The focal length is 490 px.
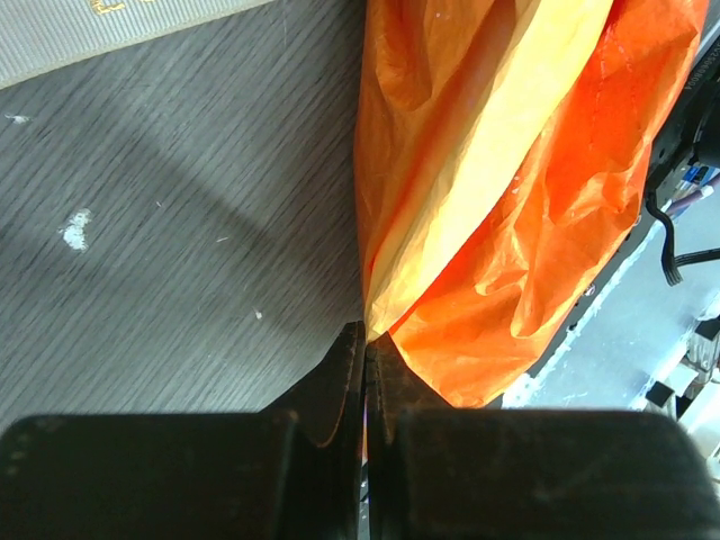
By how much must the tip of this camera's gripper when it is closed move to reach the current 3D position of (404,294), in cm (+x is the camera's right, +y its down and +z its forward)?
(1.0, -1.3, -3.4)

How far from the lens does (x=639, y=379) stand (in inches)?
23.05

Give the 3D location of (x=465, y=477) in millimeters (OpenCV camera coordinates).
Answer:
(7, 13, 31)

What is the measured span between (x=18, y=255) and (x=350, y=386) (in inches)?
3.24

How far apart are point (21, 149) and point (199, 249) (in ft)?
0.160

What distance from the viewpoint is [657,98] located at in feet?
0.436

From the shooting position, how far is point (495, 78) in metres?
0.096

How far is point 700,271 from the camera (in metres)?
0.528

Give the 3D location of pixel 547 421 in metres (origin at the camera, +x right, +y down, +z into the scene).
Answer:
(0.013, 0.011, 0.033)

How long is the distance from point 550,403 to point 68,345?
0.375 metres

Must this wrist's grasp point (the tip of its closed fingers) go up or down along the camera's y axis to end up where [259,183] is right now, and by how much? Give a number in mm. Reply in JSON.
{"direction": "up", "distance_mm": 44}

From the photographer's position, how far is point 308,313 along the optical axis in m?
0.179

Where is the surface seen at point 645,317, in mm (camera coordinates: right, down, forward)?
(280, 47, 468)

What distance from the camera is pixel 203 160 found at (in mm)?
127

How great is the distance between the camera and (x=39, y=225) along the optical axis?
111mm

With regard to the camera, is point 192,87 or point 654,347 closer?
point 192,87

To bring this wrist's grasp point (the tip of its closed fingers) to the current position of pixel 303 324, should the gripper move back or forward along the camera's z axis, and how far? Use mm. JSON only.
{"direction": "forward", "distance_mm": 30}

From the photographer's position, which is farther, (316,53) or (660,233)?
(660,233)

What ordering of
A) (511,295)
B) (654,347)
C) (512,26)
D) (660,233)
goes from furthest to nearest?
(654,347), (660,233), (511,295), (512,26)

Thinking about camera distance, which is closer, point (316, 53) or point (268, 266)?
point (316, 53)

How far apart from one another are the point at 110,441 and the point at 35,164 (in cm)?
9.6

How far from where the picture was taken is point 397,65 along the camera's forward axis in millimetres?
117

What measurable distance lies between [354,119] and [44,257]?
0.301ft

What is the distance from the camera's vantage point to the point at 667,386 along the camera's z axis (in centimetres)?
65.5

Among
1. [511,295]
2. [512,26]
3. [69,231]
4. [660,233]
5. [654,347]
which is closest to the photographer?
[512,26]

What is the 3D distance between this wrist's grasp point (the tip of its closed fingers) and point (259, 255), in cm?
3.9

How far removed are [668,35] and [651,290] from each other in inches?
14.63
